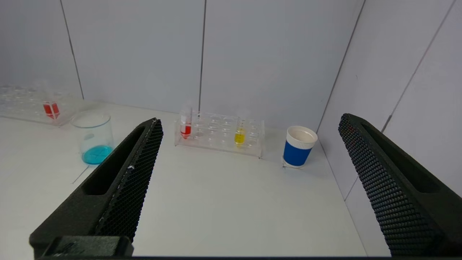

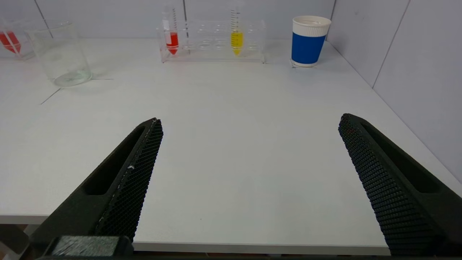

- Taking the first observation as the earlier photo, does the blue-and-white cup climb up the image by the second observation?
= yes
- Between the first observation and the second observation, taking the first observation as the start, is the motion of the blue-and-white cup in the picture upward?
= yes
